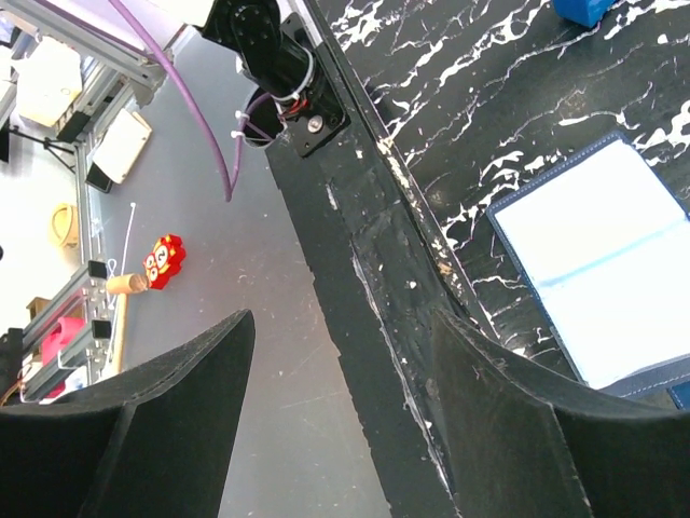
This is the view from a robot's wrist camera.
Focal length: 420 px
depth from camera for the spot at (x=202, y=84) 24.9 inches
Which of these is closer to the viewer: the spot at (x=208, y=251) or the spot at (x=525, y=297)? The spot at (x=525, y=297)
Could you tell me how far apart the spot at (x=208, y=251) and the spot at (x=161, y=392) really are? 19.1 inches
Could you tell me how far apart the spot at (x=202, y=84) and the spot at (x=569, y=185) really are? 21.5 inches
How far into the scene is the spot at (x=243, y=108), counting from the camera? 22.0 inches
